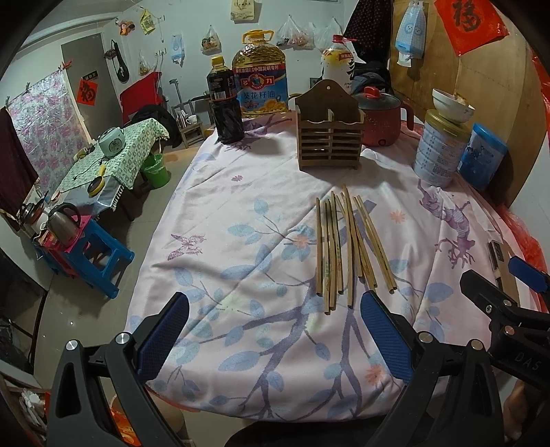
the spot at 317,238 z-depth (centimetres) ... 34.8
3D dist the spot at 123,294 to the spot at 317,238 (centimetres) ... 136.7
the spot at 304,299 camera depth (centimetres) ... 28.6
greater camera distance (the spot at 244,281, the spot at 452,196) ... spot at 452,196
camera-to-spot at 109,164 distance (centimetres) ... 115.8
line length the spot at 244,281 to the spot at 452,196 (centimetres) ... 53.1
farther item, the spot at 123,294 vs the spot at 315,314 ... spot at 123,294
measured distance the spot at 315,314 to the spot at 109,164 (centimetres) ... 169.5
